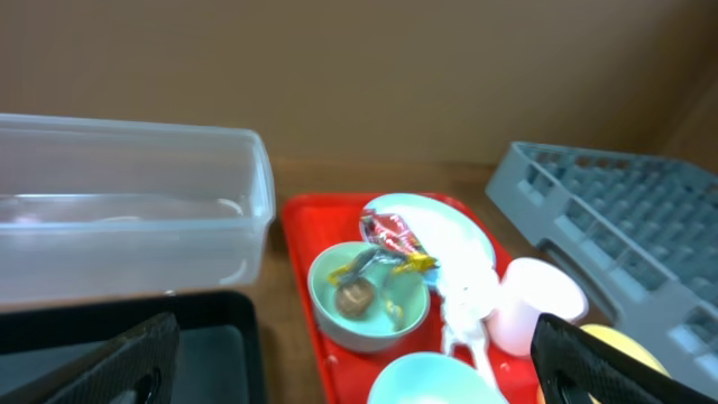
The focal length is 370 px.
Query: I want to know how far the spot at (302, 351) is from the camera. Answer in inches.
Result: around 13.3 in
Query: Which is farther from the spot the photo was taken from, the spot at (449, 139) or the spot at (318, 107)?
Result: the spot at (449, 139)
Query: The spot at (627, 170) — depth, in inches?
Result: around 28.8 in
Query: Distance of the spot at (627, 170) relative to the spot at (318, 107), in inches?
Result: around 25.0 in
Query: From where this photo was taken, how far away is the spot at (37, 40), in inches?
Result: around 17.2 in
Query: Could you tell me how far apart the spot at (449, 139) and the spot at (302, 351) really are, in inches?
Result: around 19.7 in
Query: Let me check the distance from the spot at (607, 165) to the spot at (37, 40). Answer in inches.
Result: around 36.7 in
